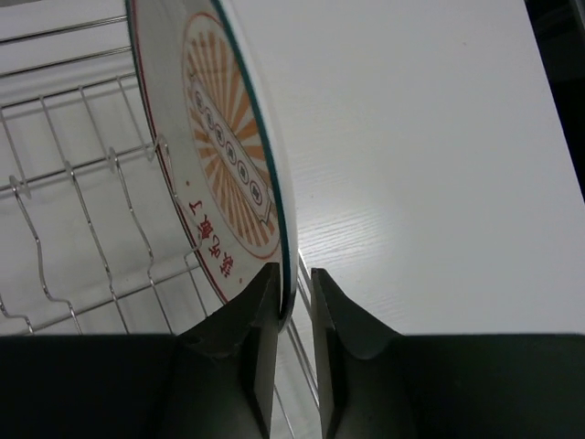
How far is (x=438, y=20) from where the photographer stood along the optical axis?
40.5 cm

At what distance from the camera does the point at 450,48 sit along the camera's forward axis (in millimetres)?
404

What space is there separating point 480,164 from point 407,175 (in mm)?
92

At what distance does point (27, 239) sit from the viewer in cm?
28.7

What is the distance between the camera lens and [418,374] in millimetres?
32

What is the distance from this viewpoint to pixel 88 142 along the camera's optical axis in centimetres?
30.5

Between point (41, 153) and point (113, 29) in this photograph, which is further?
point (113, 29)

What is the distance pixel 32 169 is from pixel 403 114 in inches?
13.73

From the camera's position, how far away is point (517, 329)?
14.95 inches

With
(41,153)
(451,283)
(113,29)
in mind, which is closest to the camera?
(41,153)

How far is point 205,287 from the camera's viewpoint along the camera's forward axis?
313 millimetres

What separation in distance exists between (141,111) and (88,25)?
8.7cm

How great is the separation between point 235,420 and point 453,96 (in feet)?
1.38

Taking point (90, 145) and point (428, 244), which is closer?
point (90, 145)

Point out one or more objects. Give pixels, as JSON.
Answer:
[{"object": "sunburst plate", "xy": [225, 164]}]

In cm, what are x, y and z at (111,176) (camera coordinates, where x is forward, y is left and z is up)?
(30.6, 16.1, 4.1)

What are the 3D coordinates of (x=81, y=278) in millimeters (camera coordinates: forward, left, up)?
(292, 178, -45)

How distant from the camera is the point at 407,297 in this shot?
1.166 ft
